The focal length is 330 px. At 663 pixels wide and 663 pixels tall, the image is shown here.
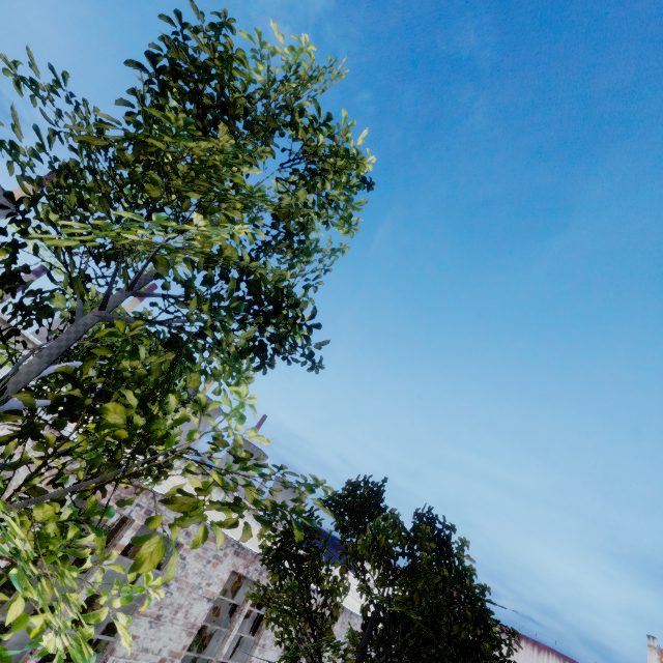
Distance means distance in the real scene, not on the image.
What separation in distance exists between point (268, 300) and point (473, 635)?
8.38 meters

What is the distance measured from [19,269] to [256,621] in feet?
116

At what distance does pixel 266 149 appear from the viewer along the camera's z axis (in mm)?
2713

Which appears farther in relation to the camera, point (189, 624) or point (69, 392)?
point (189, 624)

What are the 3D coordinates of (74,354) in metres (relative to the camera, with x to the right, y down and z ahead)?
(-3.62, 0.33, 4.66)

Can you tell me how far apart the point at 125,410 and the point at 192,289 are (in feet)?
4.98

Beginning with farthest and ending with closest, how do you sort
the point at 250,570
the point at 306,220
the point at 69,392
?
the point at 250,570
the point at 306,220
the point at 69,392

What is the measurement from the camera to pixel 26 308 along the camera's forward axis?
4004 mm

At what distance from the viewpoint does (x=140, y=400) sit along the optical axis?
293 cm

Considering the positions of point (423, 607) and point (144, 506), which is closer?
point (423, 607)

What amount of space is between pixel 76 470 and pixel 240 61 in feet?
15.2

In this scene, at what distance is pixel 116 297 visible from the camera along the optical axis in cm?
413

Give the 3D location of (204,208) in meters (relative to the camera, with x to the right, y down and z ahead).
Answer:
(-1.48, -1.43, 3.86)

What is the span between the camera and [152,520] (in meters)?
2.45

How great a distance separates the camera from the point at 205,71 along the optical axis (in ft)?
13.0

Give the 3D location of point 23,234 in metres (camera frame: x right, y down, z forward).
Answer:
(-4.02, -1.26, 4.32)

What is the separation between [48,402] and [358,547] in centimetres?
639

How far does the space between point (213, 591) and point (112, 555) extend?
33.5ft

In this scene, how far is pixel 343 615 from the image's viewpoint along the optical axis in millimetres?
17844

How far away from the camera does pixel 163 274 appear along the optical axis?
12.5ft

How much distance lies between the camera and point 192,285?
12.2 feet

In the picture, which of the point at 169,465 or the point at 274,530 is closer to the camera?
the point at 169,465

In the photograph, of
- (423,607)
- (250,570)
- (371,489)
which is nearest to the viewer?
(423,607)
